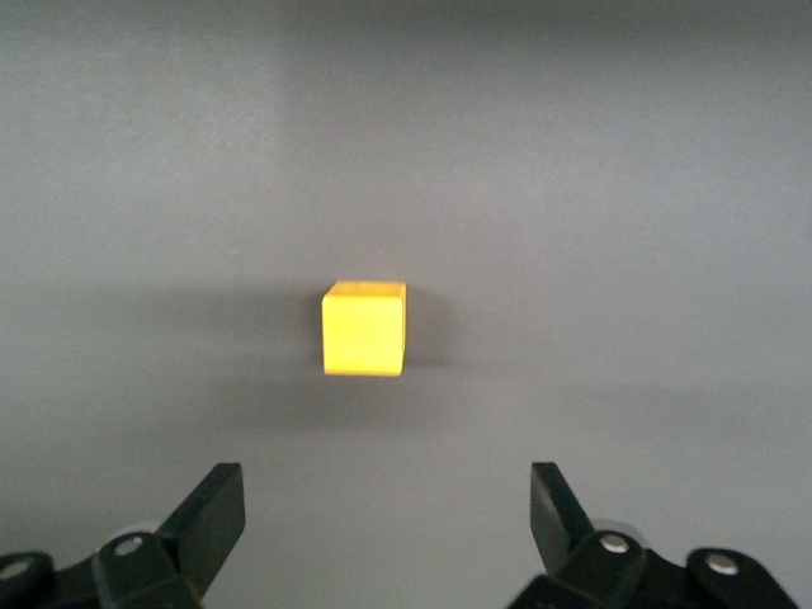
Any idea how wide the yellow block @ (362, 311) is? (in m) 0.049
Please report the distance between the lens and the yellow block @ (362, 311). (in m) 0.289
